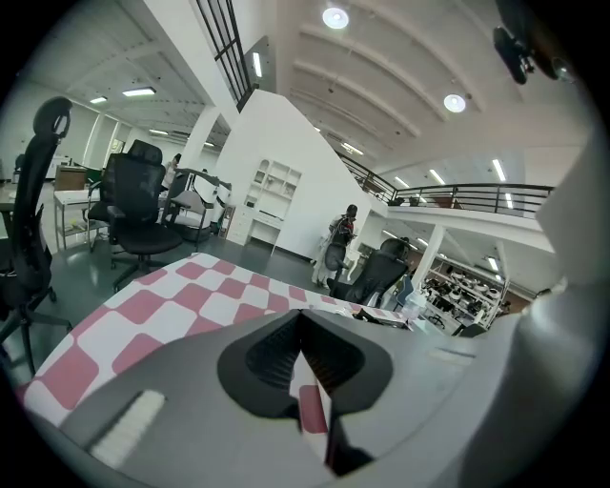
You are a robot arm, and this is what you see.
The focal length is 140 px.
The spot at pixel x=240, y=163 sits 283.6 cm from the camera.
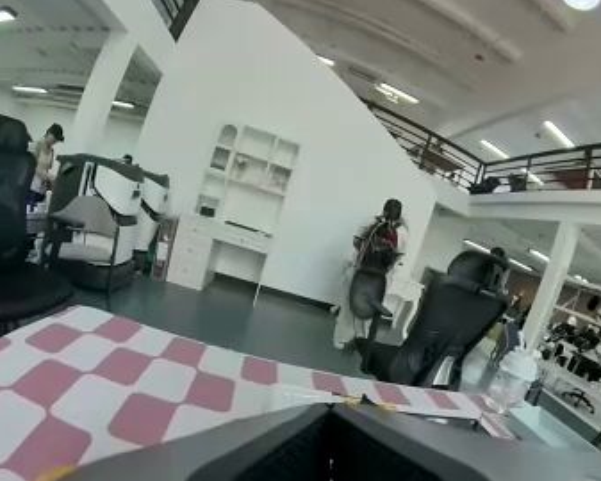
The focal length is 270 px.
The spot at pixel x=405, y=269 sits 351.0 cm from the camera.
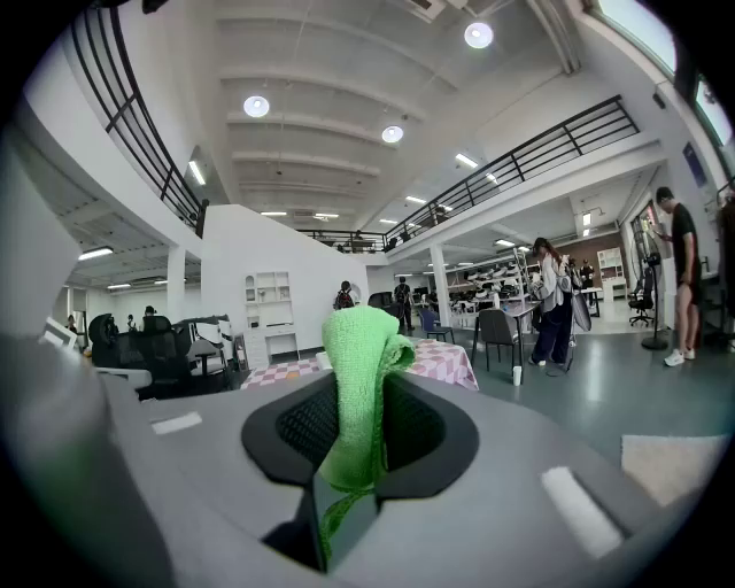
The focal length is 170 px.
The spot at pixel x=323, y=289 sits 402.0 cm from the camera.
